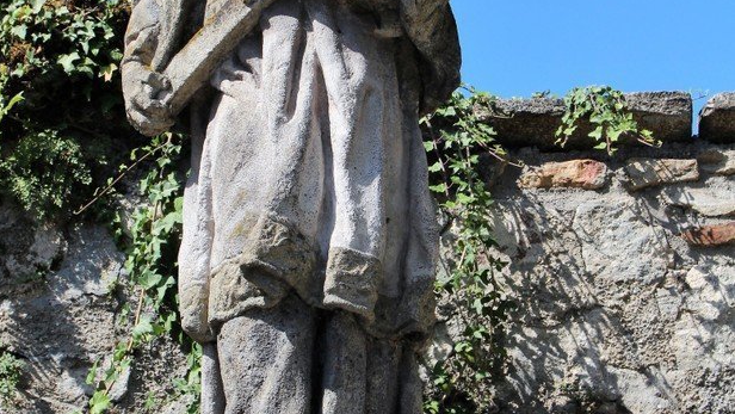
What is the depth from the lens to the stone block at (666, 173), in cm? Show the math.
Edges: (623, 178), (698, 165)
True span across the line of sight ≈ 28.8 cm
Apparent span = √((698 - 623)² + (178 - 165)²) = 76 px
Focal length ≈ 1530 px
Distance from the camera = focal length × true span / apparent span = 1530 × 28.8 / 76 = 579.8 cm
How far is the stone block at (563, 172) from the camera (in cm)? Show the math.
Edges: (520, 177), (608, 177)
True span across the line of sight ≈ 33.9 cm
Apparent span = 608 - 520 = 88 px
Distance from the camera = focal length × true span / apparent span = 1530 × 33.9 / 88 = 589.4 cm
